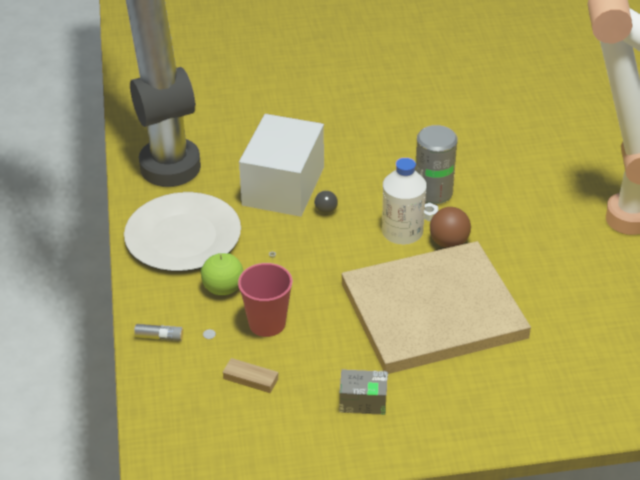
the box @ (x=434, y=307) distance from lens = 6.1 feet
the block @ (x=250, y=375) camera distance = 5.9 feet
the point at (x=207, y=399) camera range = 5.8 feet
